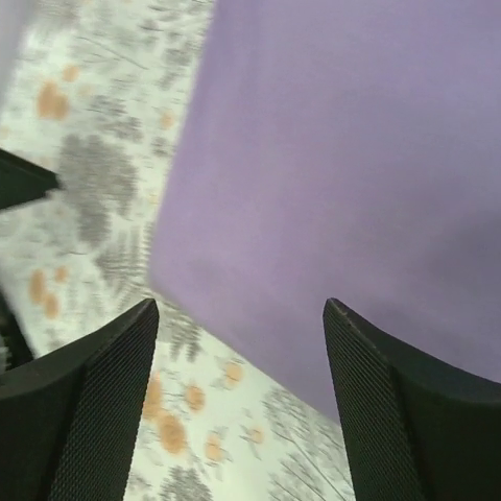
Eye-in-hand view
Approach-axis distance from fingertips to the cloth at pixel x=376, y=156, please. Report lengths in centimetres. About 9.2 cm.
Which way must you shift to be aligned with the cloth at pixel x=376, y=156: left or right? Going by the photo, right.
